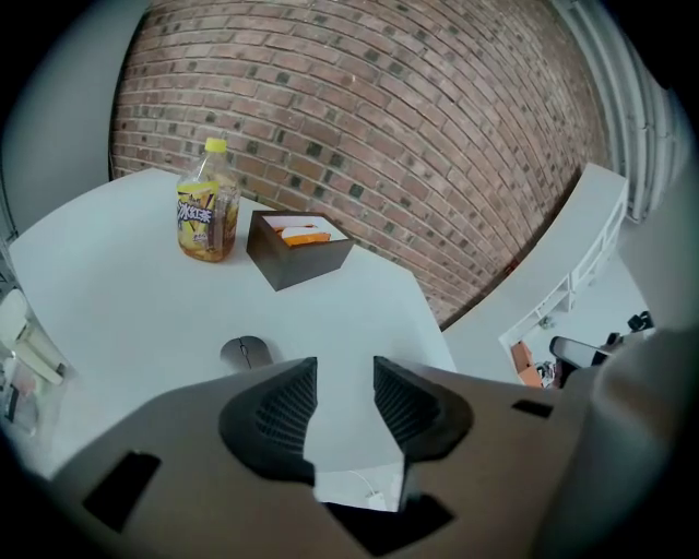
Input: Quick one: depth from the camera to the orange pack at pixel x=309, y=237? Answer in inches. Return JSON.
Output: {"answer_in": 12.6}
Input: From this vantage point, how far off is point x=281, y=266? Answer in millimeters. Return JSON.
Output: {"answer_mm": 254}
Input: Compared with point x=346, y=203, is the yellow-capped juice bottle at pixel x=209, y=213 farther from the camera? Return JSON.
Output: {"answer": false}
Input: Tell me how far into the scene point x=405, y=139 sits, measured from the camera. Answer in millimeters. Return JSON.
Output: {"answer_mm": 409}
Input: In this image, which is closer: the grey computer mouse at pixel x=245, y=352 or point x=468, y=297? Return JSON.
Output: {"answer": "grey computer mouse at pixel x=245, y=352"}
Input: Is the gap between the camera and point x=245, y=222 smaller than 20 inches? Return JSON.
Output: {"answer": true}
